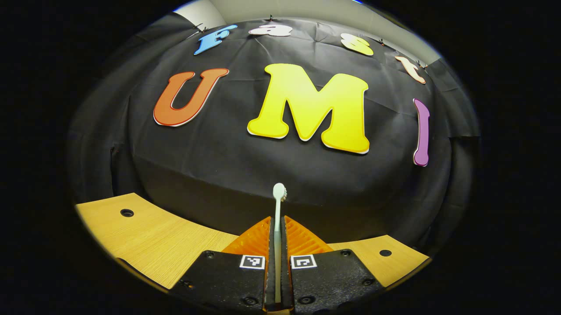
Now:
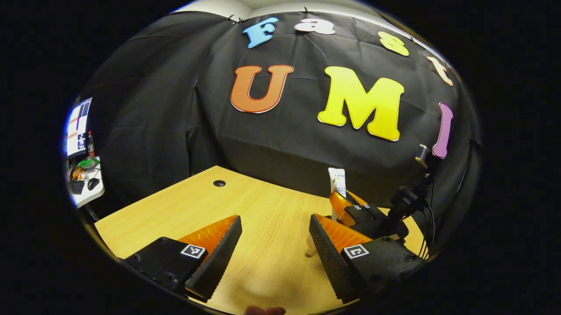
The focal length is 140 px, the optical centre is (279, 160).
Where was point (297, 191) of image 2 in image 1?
[225, 237]
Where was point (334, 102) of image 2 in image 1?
[271, 105]
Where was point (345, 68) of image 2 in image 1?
[291, 64]
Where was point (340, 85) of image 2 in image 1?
[282, 84]
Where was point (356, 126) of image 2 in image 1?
[304, 136]
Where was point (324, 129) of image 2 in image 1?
[256, 145]
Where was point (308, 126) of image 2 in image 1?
[233, 141]
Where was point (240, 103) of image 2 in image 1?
[160, 115]
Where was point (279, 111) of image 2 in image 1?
[199, 123]
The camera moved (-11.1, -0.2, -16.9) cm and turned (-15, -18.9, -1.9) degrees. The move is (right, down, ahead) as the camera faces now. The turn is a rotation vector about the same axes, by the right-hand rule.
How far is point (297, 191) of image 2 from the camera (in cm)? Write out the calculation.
Match in image 1: (225, 237)
Lens distortion: too large to triangulate
Estimated depth ~ 56.4 cm
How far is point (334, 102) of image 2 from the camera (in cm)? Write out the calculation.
Match in image 1: (271, 105)
Lens distortion: too large to triangulate
Estimated depth ~ 44.6 cm
